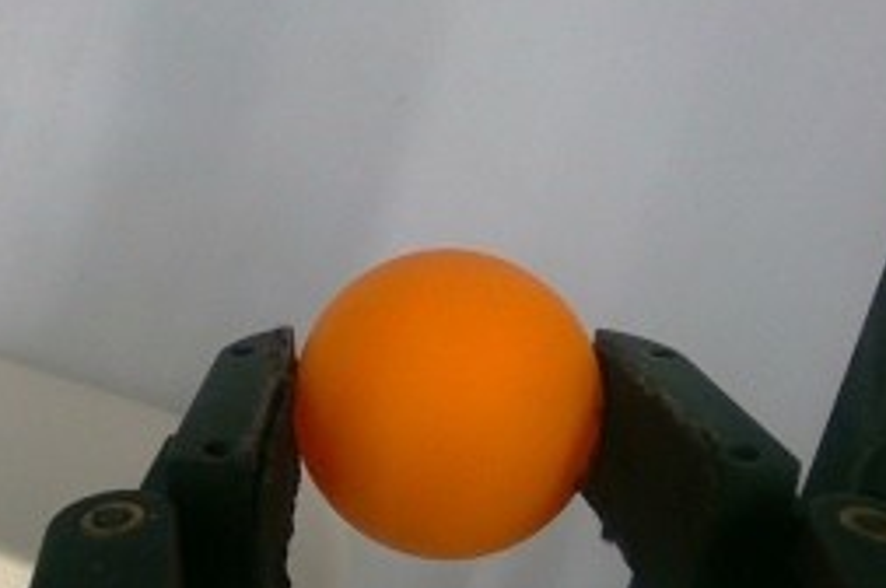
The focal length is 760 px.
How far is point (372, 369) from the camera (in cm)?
7.8
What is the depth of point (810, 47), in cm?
25.0
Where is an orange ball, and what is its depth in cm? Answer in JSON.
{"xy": [446, 372], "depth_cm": 7.6}
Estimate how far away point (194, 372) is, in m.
0.288
